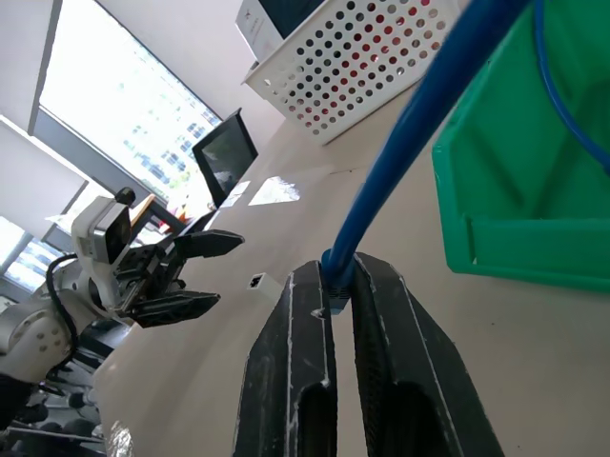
- Could you work out the distance between the spot at pixel (x=160, y=287) and the spot at pixel (x=314, y=94) (inches)?
= 11.3
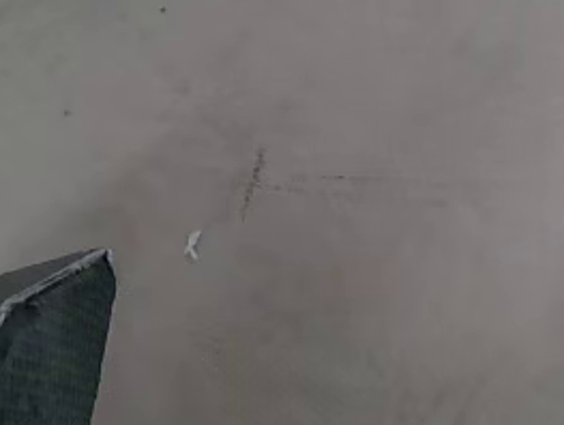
- Could you work out the distance between the spot at pixel (x=372, y=82) and the spot at pixel (x=316, y=303) (inches)?
= 1.5
